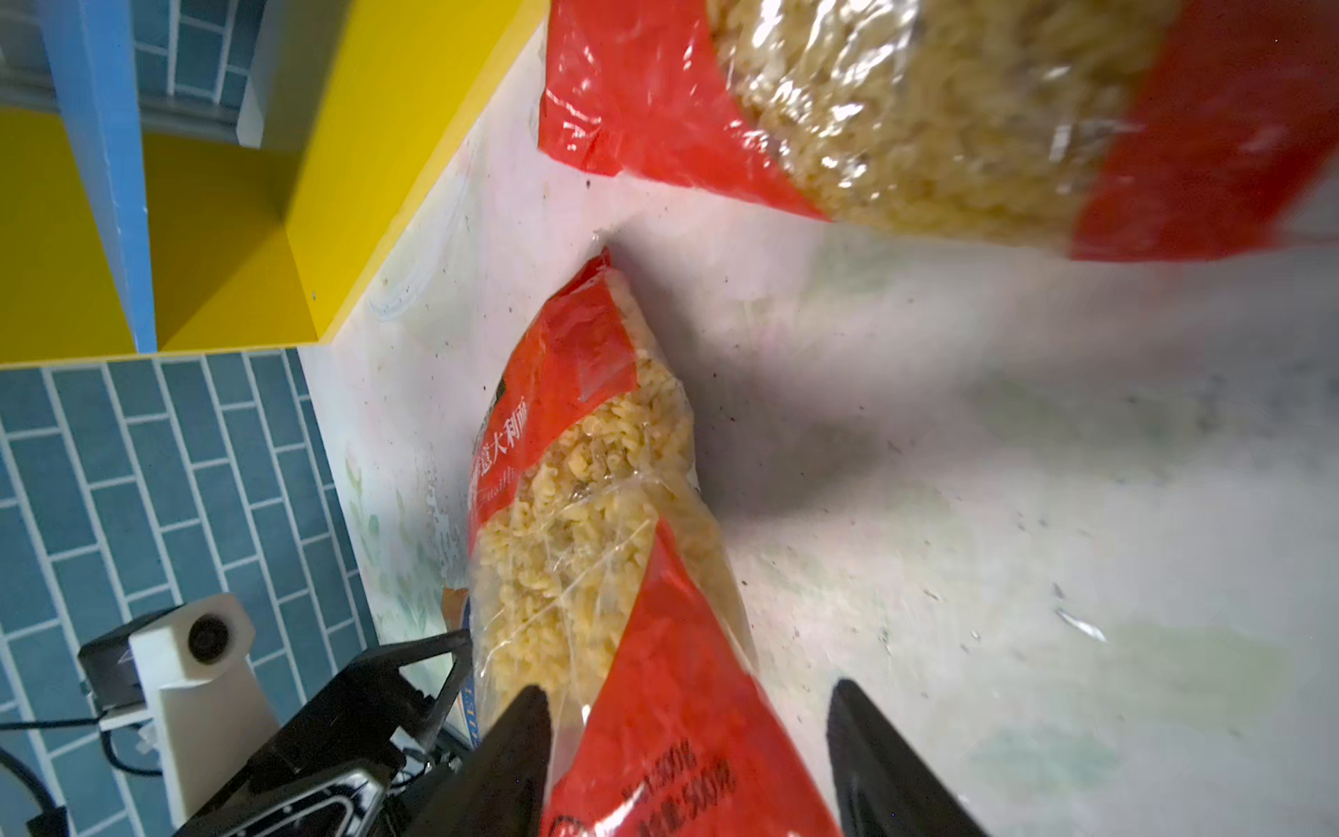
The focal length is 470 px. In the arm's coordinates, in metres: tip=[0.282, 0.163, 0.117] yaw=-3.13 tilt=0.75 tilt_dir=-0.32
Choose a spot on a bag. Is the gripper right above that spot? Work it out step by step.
Bag: pixel (607, 608)
Where the gripper would land: (868, 531)
Gap right in the picture: about -0.046 m
Gap up in the picture: about -0.009 m
Picture right, in the arm's axes = (cos(yaw), sin(yaw)) = (cos(-3.13), sin(-3.13)) = (-1.000, -0.012)
Picture up, in the arm's axes = (-sin(yaw), cos(yaw)) = (0.012, -1.000)
Move = gap right * picture right + gap up * picture up = -0.046 * (-1.000, -0.012) + (-0.009) * (0.012, -1.000) = (0.046, 0.010) m
New position = tip + move = (0.282, 0.163) + (0.046, 0.010) = (0.328, 0.173) m
Distance to move = sqrt(0.046^2 + 0.010^2) = 0.047 m
Lined up (within 0.02 m)? 0.047 >= 0.02, so no
